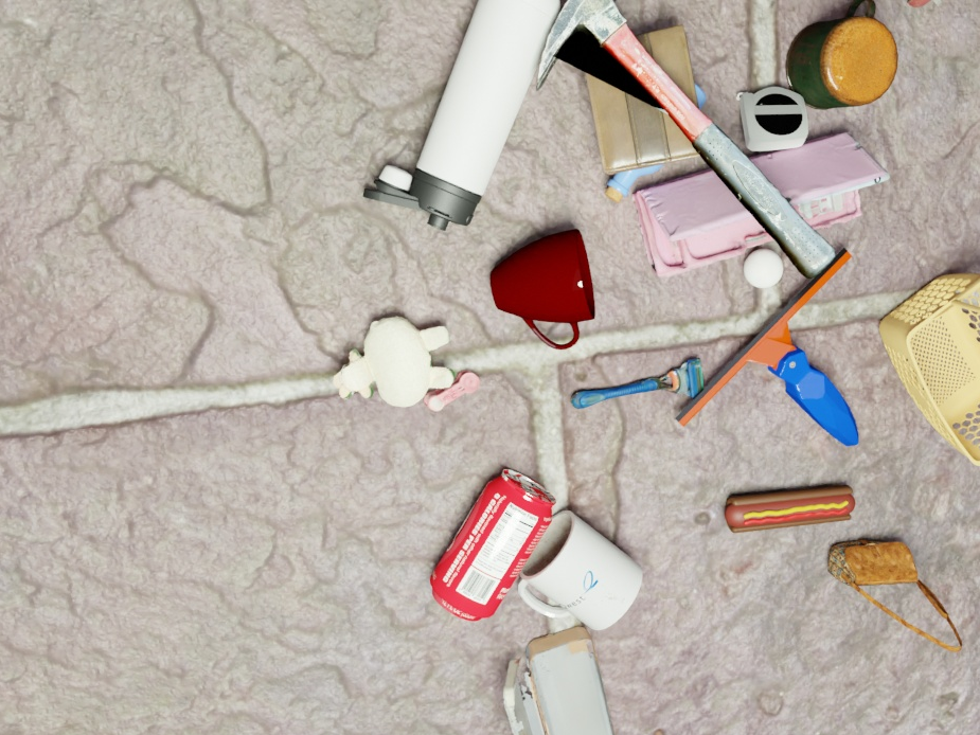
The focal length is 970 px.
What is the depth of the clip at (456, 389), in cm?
94.3
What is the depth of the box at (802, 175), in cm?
94.5
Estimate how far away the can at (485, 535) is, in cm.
97.2
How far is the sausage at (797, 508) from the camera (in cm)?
107.6
